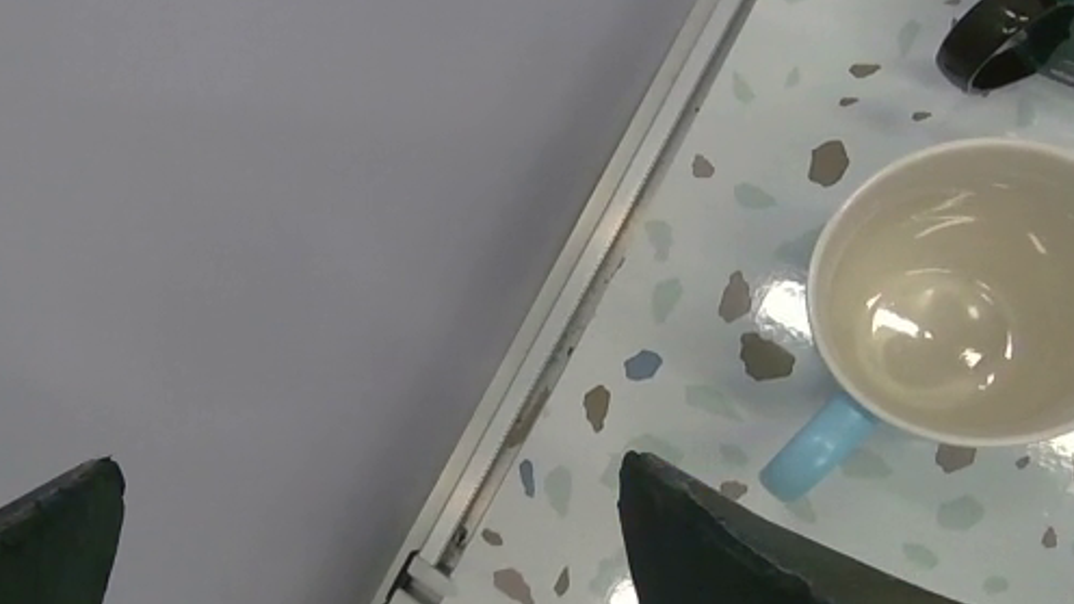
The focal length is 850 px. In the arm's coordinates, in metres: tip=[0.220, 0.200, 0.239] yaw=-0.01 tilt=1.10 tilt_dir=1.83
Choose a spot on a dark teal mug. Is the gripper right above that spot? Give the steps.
Dark teal mug: pixel (1038, 24)
Where the gripper would land: (641, 482)
Offset right in the picture ≈ 0.146 m
Offset up in the picture ≈ 0.147 m
Picture right, in the arm's axes = (cos(yaw), sin(yaw)) = (cos(-0.01), sin(-0.01)) = (1.000, -0.010)
Picture up, in the arm's axes = (-sin(yaw), cos(yaw)) = (0.010, 1.000)
Move = offset right · picture right + offset up · picture up = 0.146 · (1.000, -0.010) + 0.147 · (0.010, 1.000) = (0.147, 0.146) m
New position = tip + move = (0.220, 0.200) + (0.147, 0.146) = (0.367, 0.346) m
Length of the move = √(0.147² + 0.146²) = 0.207 m
Lined up (within 0.02 m)? 0.207 ≥ 0.02, so no
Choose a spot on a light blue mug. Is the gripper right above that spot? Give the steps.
Light blue mug: pixel (955, 267)
Where the gripper would land: (641, 482)
Offset right in the picture ≈ 0.119 m
Offset up in the picture ≈ 0.077 m
Picture right, in the arm's axes = (cos(yaw), sin(yaw)) = (cos(-0.01), sin(-0.01)) = (1.000, -0.010)
Picture up, in the arm's axes = (-sin(yaw), cos(yaw)) = (0.010, 1.000)
Move = offset right · picture right + offset up · picture up = 0.119 · (1.000, -0.010) + 0.077 · (0.010, 1.000) = (0.120, 0.076) m
New position = tip + move = (0.220, 0.200) + (0.120, 0.076) = (0.340, 0.276) m
Length of the move = √(0.120² + 0.076²) = 0.142 m
Lined up (within 0.02 m)? 0.142 ≥ 0.02, so no
